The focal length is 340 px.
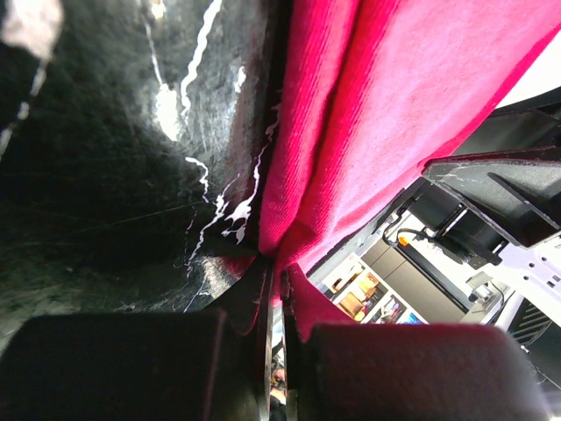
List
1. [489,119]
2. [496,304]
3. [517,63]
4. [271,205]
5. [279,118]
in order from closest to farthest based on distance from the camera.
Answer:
1. [279,118]
2. [271,205]
3. [517,63]
4. [489,119]
5. [496,304]

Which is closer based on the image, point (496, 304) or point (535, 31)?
point (535, 31)

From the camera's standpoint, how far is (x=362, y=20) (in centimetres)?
6.3

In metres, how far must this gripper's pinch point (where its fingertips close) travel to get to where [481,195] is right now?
0.141

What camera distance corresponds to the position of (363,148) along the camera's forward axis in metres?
0.100

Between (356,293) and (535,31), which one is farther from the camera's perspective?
(356,293)

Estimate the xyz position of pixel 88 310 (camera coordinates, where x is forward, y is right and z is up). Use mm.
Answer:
(75, -43, -21)

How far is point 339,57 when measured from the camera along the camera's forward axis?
66 mm

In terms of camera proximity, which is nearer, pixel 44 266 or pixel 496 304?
pixel 44 266

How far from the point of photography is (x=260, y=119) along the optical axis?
0.234 feet

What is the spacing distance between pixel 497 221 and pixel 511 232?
0.035 ft

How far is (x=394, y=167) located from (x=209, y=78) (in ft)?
0.360

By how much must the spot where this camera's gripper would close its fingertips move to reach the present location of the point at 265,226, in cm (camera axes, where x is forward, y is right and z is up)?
(-4.0, -0.3, 1.5)

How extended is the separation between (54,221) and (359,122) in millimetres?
65

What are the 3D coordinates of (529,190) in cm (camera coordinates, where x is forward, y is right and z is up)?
(19.7, 14.4, 1.3)

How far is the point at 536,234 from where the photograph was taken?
20.7 cm

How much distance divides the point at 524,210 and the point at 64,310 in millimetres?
238

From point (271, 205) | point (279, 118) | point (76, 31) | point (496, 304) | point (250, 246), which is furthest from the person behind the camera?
point (496, 304)

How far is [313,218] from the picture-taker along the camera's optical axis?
0.359 feet

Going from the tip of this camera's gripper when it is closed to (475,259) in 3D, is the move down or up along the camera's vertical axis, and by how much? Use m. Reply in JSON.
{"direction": "down", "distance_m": 0.044}

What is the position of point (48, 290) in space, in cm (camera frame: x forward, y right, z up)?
(6.0, -4.1, -1.4)

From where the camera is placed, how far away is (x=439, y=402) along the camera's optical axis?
29 millimetres

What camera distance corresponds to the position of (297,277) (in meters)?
0.109

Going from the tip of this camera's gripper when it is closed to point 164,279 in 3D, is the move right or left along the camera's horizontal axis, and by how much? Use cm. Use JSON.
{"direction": "left", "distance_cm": 3.0}

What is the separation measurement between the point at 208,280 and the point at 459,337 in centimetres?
10.1

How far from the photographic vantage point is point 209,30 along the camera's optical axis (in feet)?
0.150

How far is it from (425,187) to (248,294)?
47.1cm
